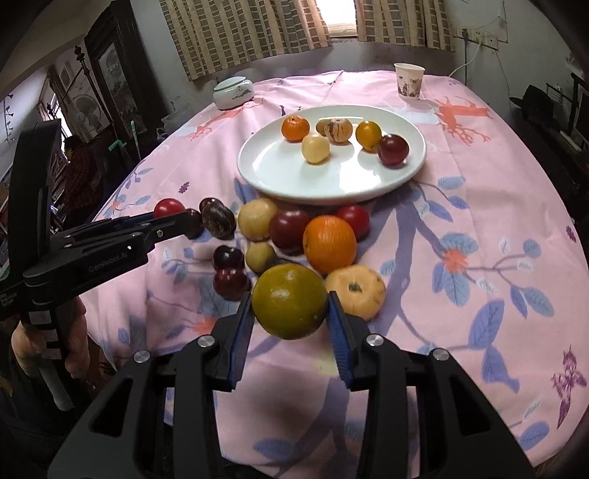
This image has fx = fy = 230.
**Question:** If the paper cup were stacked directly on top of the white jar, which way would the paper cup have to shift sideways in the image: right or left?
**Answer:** Left

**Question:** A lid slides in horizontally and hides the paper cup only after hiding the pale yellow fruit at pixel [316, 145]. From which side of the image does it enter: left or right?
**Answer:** Left

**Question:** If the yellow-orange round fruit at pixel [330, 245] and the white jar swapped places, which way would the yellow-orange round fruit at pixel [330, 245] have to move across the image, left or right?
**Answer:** Left

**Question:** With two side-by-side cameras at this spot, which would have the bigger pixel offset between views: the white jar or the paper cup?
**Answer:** The paper cup

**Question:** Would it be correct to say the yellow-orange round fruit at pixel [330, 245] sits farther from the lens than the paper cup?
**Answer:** No

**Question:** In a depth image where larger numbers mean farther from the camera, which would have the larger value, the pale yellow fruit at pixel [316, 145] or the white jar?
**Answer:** The white jar

